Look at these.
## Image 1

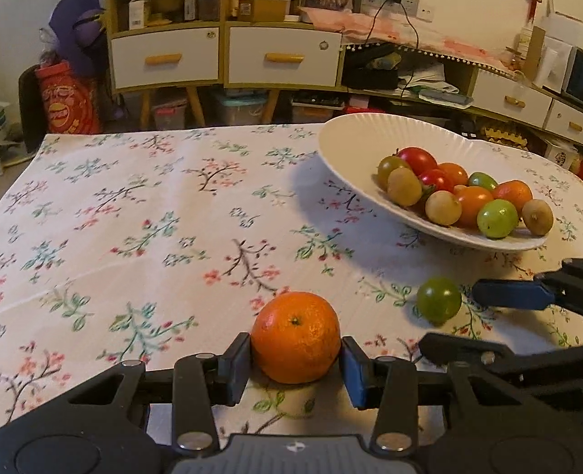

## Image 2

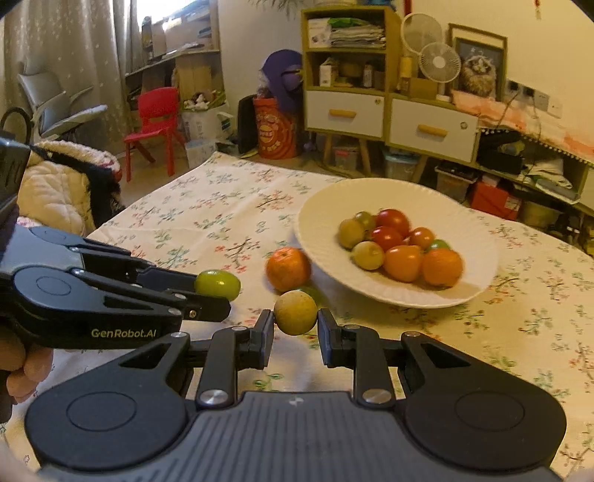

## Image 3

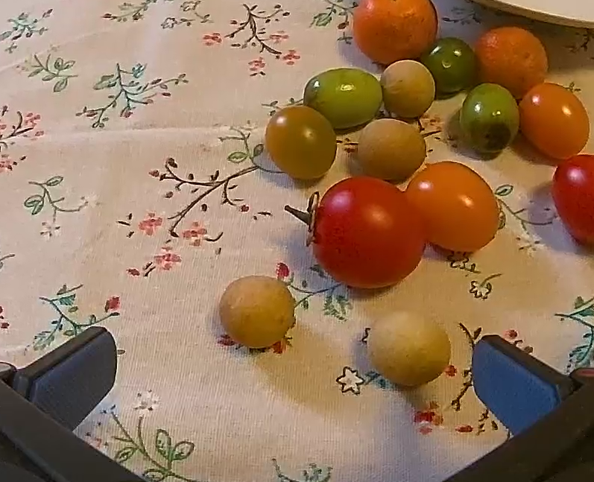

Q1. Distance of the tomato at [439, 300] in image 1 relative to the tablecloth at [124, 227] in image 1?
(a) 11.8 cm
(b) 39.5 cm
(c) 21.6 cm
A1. c

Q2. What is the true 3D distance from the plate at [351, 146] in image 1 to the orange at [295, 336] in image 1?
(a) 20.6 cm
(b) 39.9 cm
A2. a

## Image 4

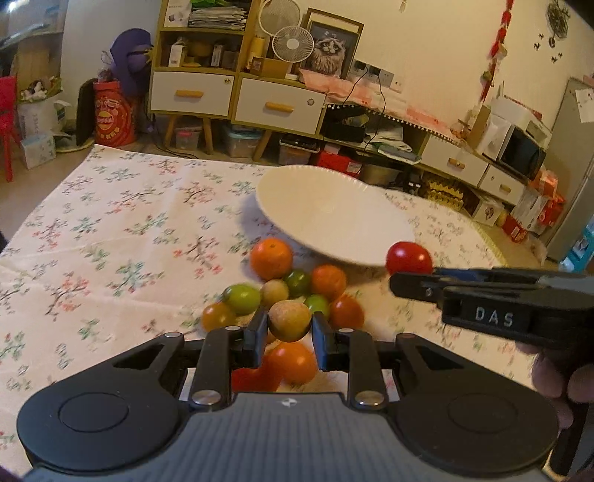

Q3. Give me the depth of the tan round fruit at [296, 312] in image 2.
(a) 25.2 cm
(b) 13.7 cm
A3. b

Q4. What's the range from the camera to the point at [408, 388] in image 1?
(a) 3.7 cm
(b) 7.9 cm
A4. b

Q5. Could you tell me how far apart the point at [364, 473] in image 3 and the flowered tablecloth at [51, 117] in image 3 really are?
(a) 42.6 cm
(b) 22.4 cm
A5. b

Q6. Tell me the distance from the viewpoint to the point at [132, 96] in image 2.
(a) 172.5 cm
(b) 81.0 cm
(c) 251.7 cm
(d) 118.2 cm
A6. a

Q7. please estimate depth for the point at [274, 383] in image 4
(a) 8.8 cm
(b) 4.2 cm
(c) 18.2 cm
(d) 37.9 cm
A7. c

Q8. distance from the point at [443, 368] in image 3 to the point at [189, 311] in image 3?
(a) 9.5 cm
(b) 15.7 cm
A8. a

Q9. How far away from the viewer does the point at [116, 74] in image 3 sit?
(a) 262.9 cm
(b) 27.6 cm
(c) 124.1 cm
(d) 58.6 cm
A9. b

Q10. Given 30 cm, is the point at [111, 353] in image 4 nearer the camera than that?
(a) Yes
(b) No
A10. a

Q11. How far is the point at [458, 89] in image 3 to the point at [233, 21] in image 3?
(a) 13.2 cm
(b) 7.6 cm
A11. a

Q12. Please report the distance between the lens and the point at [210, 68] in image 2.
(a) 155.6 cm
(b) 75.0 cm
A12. a

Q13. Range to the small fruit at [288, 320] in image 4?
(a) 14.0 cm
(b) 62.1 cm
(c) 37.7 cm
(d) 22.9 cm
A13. a

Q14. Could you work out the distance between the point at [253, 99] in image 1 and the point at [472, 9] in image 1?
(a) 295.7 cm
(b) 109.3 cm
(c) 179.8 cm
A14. b

